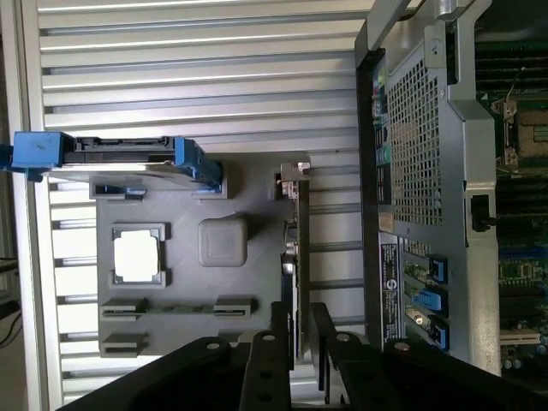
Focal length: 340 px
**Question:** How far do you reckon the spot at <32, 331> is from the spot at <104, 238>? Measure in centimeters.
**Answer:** 13.0

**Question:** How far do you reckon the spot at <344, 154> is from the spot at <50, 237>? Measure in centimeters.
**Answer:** 32.0

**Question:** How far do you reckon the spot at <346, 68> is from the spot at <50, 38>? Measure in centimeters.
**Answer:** 31.4

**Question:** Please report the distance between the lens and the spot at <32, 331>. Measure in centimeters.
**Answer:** 35.4

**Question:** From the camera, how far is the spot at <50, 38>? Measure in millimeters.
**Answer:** 353

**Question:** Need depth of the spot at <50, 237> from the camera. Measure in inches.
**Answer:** 13.8

